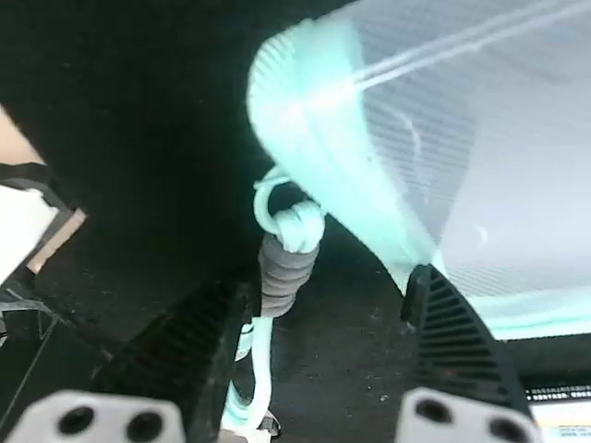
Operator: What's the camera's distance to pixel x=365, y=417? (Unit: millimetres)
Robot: About 247 millimetres.
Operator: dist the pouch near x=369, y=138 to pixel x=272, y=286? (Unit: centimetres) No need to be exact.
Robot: About 6 centimetres.
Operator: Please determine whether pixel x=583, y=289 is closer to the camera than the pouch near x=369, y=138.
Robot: No.
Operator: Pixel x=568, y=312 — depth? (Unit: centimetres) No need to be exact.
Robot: About 14 centimetres.
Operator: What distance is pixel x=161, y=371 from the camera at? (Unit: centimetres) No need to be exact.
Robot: About 9 centimetres.
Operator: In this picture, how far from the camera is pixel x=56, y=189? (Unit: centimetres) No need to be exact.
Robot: About 13 centimetres.
